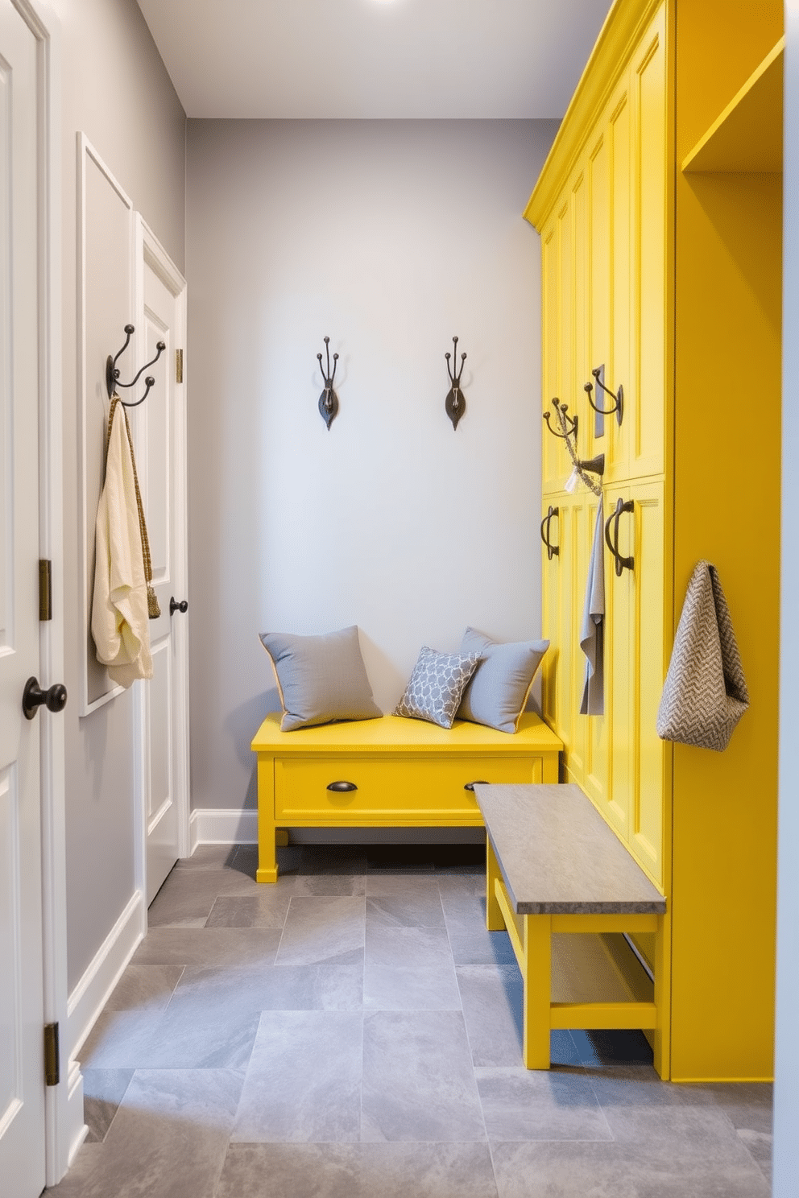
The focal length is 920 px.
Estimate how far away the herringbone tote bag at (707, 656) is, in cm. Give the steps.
Opposite edges: (713, 565), (672, 741)
True size ≈ 37.3 cm
Size in the image = √((713 − 672)² + (741 − 565)²) = 181 px
Distance = focal length × true size ÷ size in the image = 920 × 37.3 ÷ 181 = 189.6 cm
